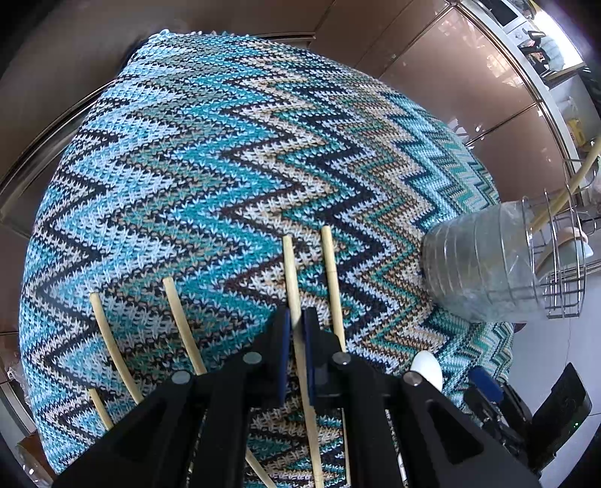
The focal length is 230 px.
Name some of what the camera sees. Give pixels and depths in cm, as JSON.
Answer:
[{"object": "chopstick", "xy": [297, 300], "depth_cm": 12.4}]

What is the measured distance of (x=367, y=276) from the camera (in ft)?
0.481

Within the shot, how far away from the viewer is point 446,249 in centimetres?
14.6

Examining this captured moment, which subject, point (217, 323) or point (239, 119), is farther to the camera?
point (239, 119)

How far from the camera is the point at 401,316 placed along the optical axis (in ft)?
0.497

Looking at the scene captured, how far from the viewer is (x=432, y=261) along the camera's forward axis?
0.519 ft

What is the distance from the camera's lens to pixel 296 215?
0.137 meters

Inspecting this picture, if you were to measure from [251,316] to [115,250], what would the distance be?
83mm

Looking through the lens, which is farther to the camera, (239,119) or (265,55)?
(265,55)

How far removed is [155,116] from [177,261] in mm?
103

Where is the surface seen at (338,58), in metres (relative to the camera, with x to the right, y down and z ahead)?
(0.104, -0.496, 0.426)

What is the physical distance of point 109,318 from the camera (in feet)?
0.284

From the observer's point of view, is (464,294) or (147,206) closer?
(147,206)

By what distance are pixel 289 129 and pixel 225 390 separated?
160 mm

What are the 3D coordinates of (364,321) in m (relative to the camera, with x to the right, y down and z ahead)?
(0.043, 0.044, 0.139)

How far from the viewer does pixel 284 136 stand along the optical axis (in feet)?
0.479

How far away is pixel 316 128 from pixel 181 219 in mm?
118

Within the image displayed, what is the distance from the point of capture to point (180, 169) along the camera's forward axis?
0.381 feet
